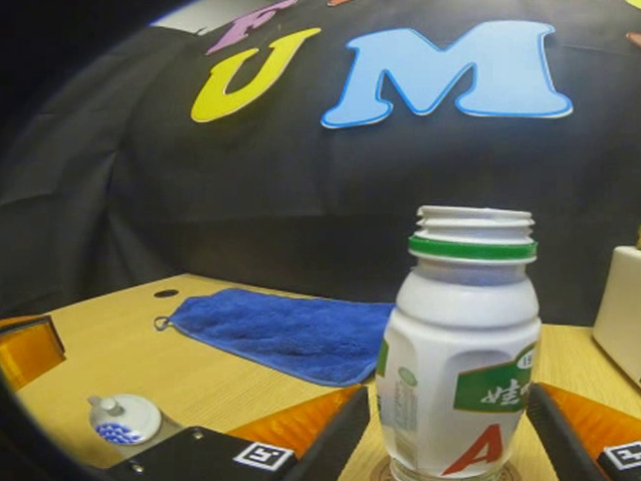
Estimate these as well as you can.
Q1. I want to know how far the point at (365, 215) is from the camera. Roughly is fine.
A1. 51 centimetres

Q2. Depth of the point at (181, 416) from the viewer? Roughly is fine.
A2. 21 centimetres

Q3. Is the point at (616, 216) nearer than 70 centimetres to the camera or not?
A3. yes

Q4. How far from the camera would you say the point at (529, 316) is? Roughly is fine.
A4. 9 centimetres

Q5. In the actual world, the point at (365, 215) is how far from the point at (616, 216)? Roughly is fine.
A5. 37 centimetres

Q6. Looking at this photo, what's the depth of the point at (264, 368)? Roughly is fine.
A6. 29 centimetres

